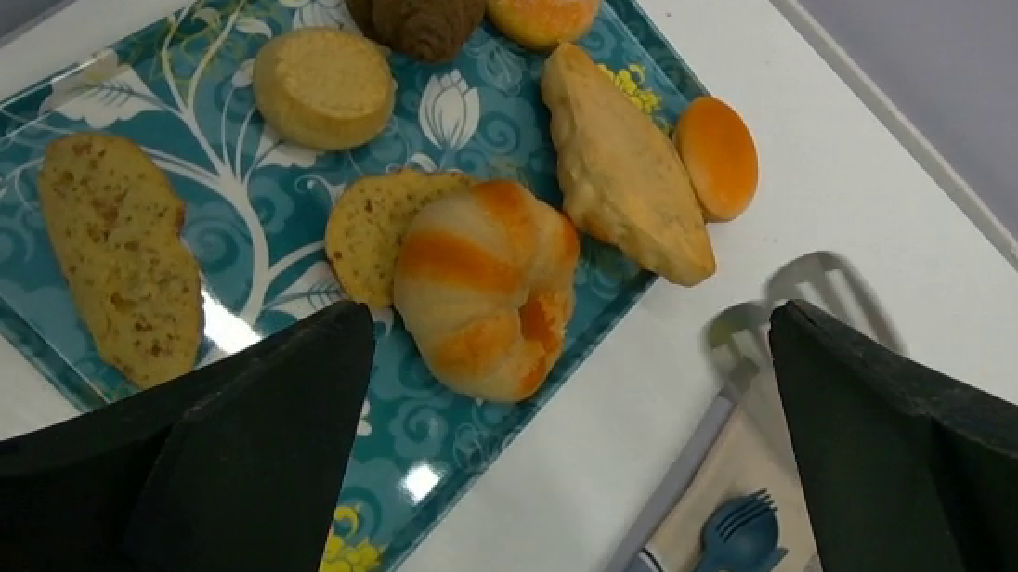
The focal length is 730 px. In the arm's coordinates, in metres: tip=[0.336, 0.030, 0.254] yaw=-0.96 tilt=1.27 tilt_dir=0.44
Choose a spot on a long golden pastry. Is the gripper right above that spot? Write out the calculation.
Long golden pastry: at (625, 169)
Where the gripper would land: (356, 415)
Error right in the image ≈ 0.117 m
Error up in the image ≈ 0.129 m
Image right, in the arm's axes = (cos(yaw), sin(yaw)) = (cos(-0.96), sin(-0.96)) = (0.574, -0.819)
Image up, in the arm's axes = (-sin(yaw), cos(yaw)) = (0.819, 0.574)
Move = error right × image right + error up × image up = 0.117 × (0.574, -0.819) + 0.129 × (0.819, 0.574) = (0.173, -0.022) m
Target = tip + move = (0.336, 0.030) + (0.173, -0.022) = (0.509, 0.008) m
Distance to move = √(0.173² + (-0.022)²) = 0.174 m
Lined up (within 0.02 m)? 0.174 ≥ 0.02, so no
